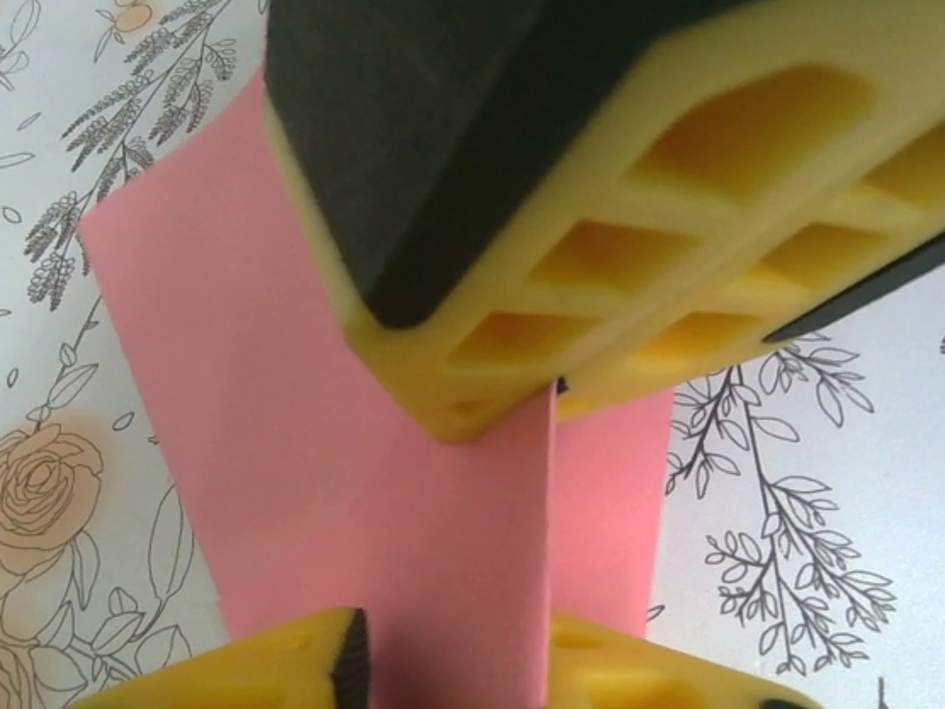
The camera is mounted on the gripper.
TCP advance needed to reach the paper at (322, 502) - 0.9 in.
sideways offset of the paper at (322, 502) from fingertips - Left by 0.7 in.
